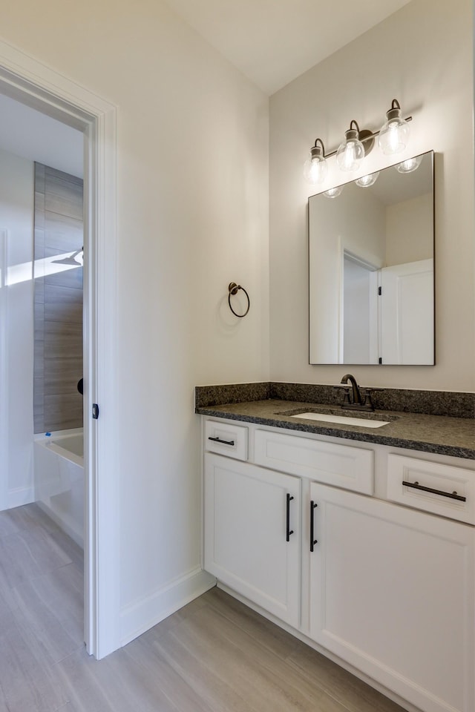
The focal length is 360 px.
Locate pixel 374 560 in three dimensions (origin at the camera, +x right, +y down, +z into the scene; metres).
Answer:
(0.44, 0.66, 1.15)

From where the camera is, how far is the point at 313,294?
79.0 inches

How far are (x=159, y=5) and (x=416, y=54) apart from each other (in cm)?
119

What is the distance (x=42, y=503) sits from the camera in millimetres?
2717

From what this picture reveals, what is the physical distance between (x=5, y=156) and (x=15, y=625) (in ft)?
10.1

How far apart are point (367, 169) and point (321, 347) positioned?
0.92 metres

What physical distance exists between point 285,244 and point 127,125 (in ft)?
3.43

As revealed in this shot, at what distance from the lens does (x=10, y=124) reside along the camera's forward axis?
7.91ft

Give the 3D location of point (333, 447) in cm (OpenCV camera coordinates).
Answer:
(34, 32, 126)

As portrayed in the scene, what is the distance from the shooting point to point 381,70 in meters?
1.73

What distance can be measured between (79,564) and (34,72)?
2312mm

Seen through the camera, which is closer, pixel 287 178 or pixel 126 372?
pixel 126 372

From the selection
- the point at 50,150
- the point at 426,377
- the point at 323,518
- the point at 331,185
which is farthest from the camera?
the point at 50,150

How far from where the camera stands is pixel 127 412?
1.49 m

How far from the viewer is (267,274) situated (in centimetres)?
223

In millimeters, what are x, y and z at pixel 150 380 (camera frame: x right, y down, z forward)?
(-385, 110, 1572)

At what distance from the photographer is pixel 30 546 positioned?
7.19ft

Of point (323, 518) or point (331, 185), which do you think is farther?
point (331, 185)

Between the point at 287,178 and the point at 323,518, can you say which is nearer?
the point at 323,518

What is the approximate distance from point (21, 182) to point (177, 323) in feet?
7.26

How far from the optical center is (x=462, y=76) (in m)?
1.48

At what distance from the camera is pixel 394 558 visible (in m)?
1.11

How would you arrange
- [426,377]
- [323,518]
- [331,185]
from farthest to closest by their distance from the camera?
[331,185] → [426,377] → [323,518]
